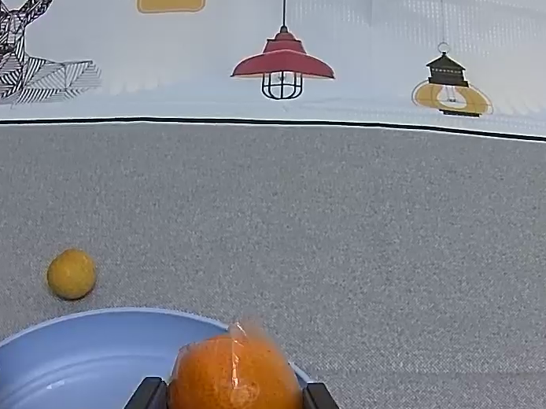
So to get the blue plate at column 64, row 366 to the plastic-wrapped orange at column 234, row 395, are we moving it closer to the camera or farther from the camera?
closer
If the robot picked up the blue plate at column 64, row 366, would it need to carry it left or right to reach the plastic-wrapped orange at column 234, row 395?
right
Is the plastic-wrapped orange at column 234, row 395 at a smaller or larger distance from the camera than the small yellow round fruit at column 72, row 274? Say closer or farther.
closer
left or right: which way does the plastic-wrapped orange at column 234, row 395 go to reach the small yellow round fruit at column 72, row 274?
left
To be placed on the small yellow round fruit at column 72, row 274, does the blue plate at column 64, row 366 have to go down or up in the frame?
up
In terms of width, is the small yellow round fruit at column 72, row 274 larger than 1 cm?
yes
